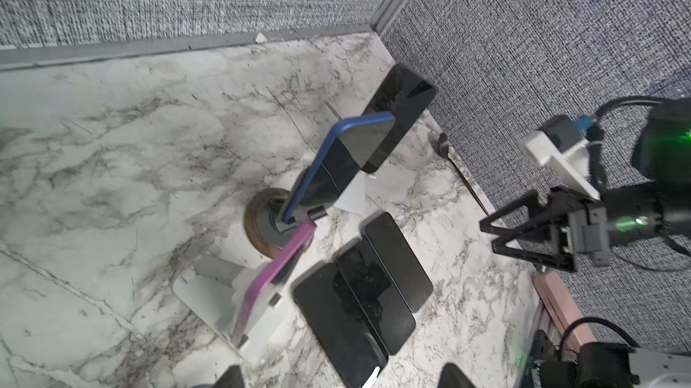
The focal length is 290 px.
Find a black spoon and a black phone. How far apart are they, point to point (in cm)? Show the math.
Black spoon: pixel (442, 148), depth ≈ 65.2 cm
Black phone: pixel (324, 296), depth ≈ 36.9 cm
Offset in the image plane ≈ 34.4 cm
Depth offset = 65.2 − 36.9 = 28.3 cm
Total distance = √(offset in the image plane² + depth offset²) = √(34.4² + 28.3²) = 44.5 cm
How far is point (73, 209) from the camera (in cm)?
27.3
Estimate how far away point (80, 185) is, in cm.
28.3
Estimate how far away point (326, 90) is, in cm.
53.0
